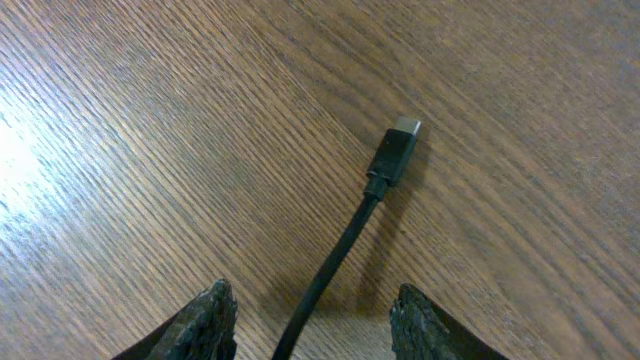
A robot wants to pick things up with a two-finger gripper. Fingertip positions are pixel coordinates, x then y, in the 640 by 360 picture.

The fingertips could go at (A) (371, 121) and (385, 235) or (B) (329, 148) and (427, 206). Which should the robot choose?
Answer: B

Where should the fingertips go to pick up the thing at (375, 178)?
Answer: [[295, 154], [432, 242]]

